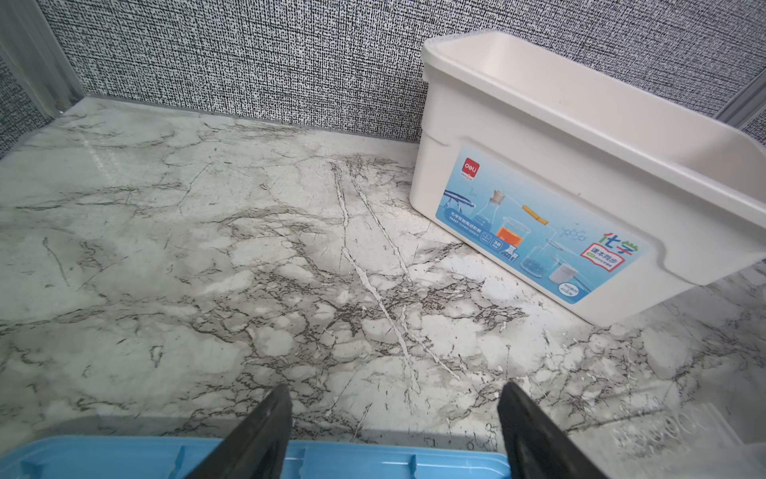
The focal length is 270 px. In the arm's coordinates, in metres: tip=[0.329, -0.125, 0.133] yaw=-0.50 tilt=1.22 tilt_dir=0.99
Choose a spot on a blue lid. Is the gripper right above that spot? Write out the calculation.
Blue lid: at (97, 460)
Where the gripper would land: (355, 452)
Gap right in the image ≈ -0.148 m
Gap up in the image ≈ -0.003 m
Image right, in the arm's axes = (cos(yaw), sin(yaw)) = (cos(-0.50), sin(-0.50)) = (0.878, -0.479)
Image up, in the arm's axes = (-sin(yaw), cos(yaw)) = (0.479, 0.878)
Move = gap right · image right + gap up · image up = -0.148 · (0.878, -0.479) + (-0.003) · (0.479, 0.878) = (-0.131, 0.068) m
New position = tip + move = (0.329, -0.125) + (-0.131, 0.068) = (0.198, -0.057) m
Length of the move = √((-0.131)² + 0.068²) = 0.148 m
Lined up (within 0.02 m)? 0.148 ≥ 0.02, so no
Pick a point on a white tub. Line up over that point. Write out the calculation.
White tub: at (597, 160)
Where the gripper would land: (355, 452)
Gap right in the image ≈ 0.158 m
Gap up in the image ≈ 0.158 m
Image right, in the arm's axes = (cos(yaw), sin(yaw)) = (cos(-0.50), sin(-0.50)) = (0.878, -0.479)
Image up, in the arm's axes = (-sin(yaw), cos(yaw)) = (0.479, 0.878)
Move = gap right · image right + gap up · image up = 0.158 · (0.878, -0.479) + 0.158 · (0.479, 0.878) = (0.214, 0.063) m
New position = tip + move = (0.329, -0.125) + (0.214, 0.063) = (0.543, -0.062) m
Length of the move = √(0.214² + 0.063²) = 0.223 m
Lined up to begin with (within 0.02 m)? 0.223 ≥ 0.02, so no
